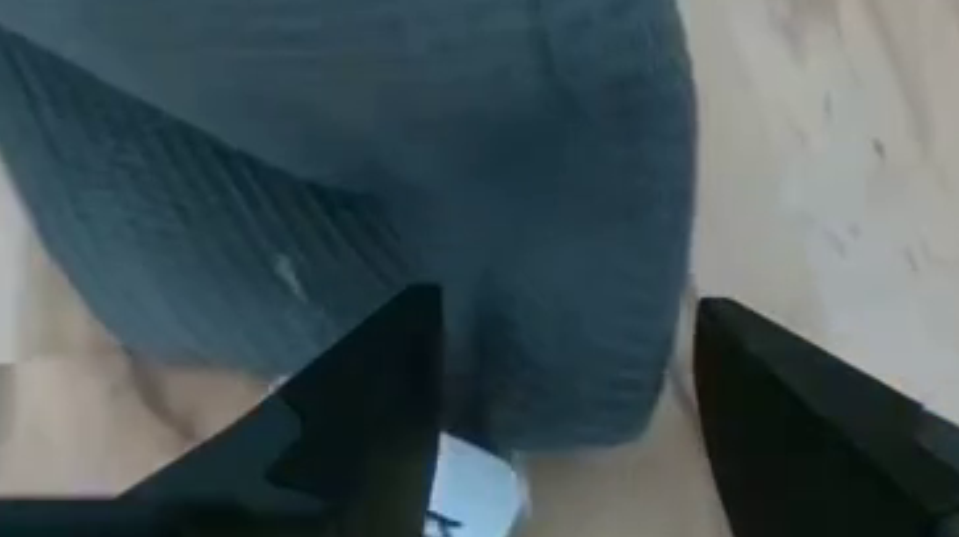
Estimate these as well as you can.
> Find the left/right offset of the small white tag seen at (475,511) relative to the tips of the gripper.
13 mm left
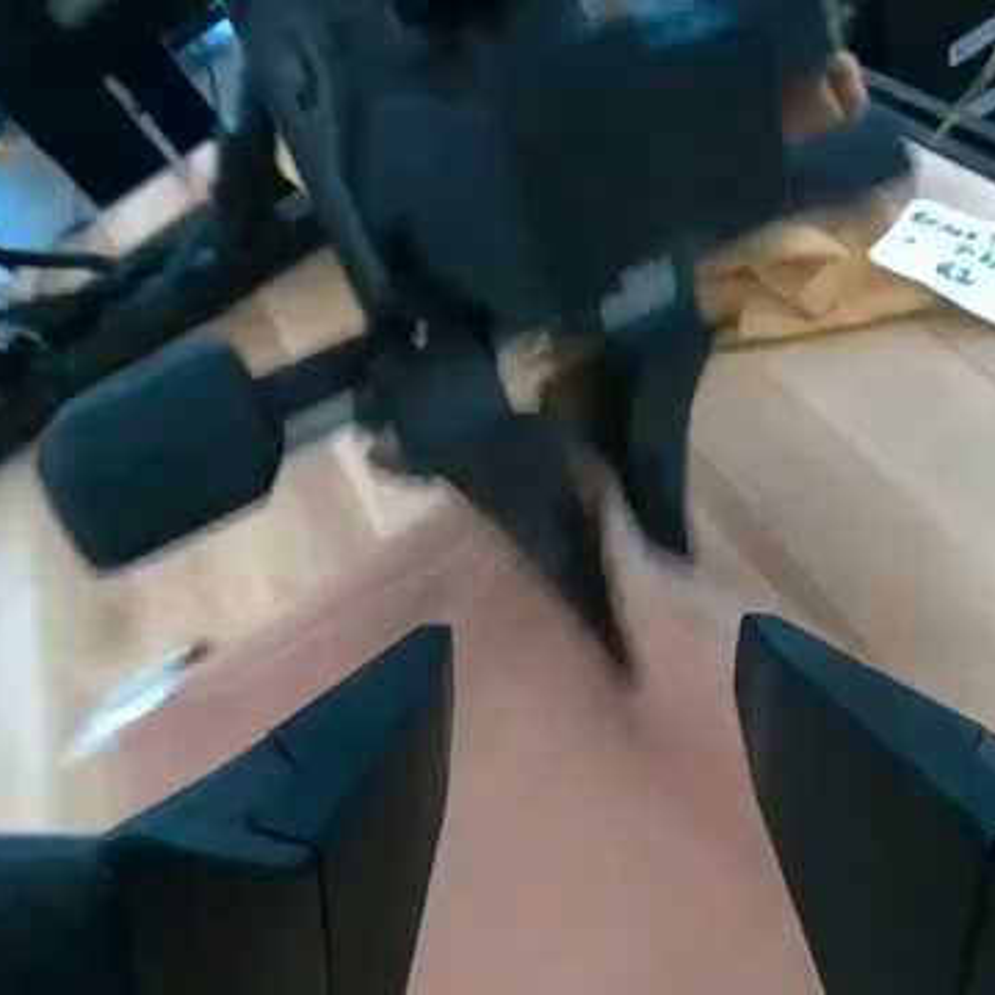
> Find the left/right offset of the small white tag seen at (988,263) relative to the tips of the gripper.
126 mm right
